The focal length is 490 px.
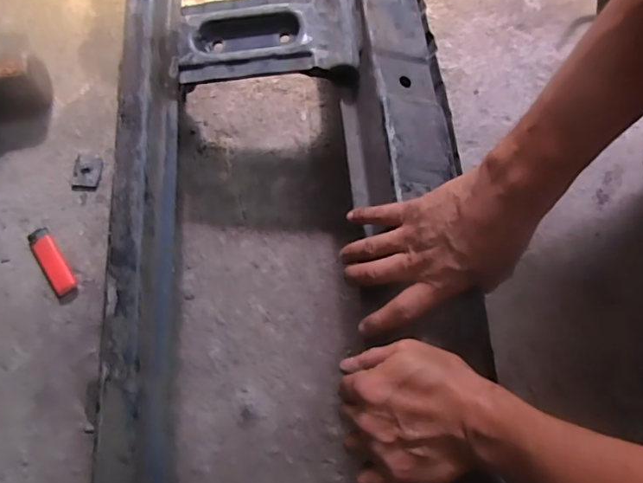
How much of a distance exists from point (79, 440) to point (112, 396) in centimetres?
12.0

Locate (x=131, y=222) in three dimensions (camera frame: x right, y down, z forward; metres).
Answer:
(-0.181, -0.019, 0.466)

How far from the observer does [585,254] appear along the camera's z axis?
0.547m

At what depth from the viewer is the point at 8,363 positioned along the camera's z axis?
51.1cm

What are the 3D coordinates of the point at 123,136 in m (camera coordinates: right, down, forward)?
(-0.198, -0.105, 0.487)

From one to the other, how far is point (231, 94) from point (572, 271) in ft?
1.461

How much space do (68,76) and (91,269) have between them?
25.1 centimetres

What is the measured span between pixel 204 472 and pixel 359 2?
49.8cm

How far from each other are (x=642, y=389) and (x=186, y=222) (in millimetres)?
524

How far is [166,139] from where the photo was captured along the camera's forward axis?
19.86 inches

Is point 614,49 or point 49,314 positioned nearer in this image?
point 614,49

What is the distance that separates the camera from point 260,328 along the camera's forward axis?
528 millimetres

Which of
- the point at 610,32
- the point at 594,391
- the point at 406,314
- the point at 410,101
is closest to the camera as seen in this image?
the point at 610,32

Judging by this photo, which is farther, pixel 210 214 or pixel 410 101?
pixel 210 214

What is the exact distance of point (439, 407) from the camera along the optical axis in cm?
35.1

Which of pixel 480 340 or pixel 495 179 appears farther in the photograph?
pixel 480 340

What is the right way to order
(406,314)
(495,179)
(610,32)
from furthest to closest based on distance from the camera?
1. (406,314)
2. (495,179)
3. (610,32)

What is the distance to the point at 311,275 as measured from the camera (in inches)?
21.38

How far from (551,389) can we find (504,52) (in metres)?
0.409

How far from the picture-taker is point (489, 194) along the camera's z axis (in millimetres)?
357

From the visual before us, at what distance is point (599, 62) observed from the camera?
0.971ft

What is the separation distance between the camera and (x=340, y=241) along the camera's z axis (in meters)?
0.554

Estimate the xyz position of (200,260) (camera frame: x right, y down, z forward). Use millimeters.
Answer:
(-135, 22, 545)
